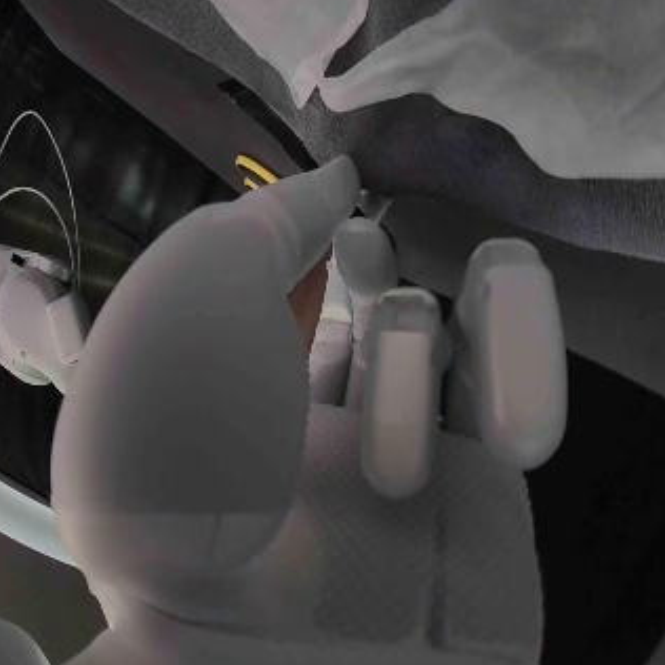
Operator: Distance, point column 171, row 7 to point column 93, row 179?
1. 75.9 inches
2. 37.8 inches
3. 9.4 inches
4. 18.9 inches
Robot: 2
Operator: So how far away from us is point column 93, row 179 in this picture?
1. 26.3 inches
2. 55.0 inches
Robot: 1
Operator: Taking 7.9 inches as the threshold, is point column 190, row 3 beyond it from the camera?
1. No
2. Yes
Robot: 1
Operator: Point column 455, row 91 is how far from the camera?
1. 1.5 inches
2. 2.8 inches
Robot: 2
Operator: How far is it from point column 190, row 3 over to point column 133, row 150?
1. 37.2 inches
2. 19.3 inches
3. 5.2 inches
4. 10.1 inches
Robot: 1
Operator: Check which of point column 497, row 102 and point column 133, row 150 is farther from the camera.
1. point column 133, row 150
2. point column 497, row 102
Robot: 1
Operator: distance camera point column 171, row 7
1. 3.3 inches
2. 6.4 inches
Robot: 1
